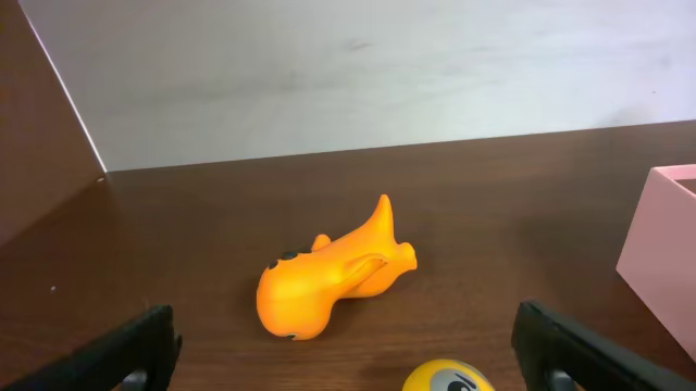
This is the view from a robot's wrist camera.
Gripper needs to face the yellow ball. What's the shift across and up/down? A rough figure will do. Just 2 in to the right and 4 in down.
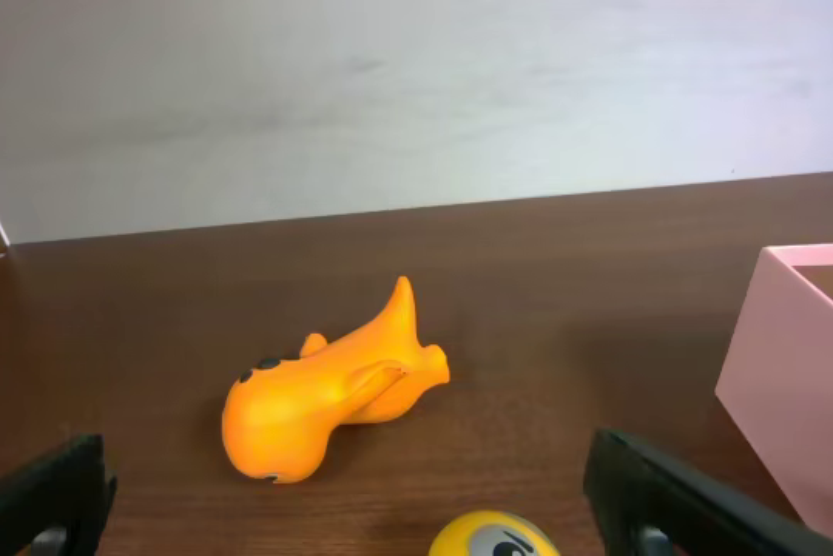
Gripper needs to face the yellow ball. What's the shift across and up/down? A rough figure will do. Just 2 in to the right and 4 in down.
